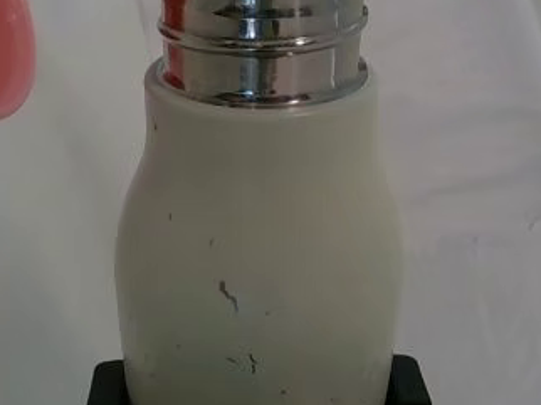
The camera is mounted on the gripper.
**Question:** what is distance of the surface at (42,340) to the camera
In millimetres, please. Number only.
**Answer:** 288

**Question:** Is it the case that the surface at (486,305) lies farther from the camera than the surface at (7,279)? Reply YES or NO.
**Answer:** YES

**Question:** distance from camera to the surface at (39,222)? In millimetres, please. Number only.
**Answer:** 312

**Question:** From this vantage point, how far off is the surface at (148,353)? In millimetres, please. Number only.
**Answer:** 142

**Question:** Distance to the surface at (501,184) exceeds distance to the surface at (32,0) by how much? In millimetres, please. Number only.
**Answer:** 115

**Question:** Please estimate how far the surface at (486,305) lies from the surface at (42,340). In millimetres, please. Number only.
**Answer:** 320

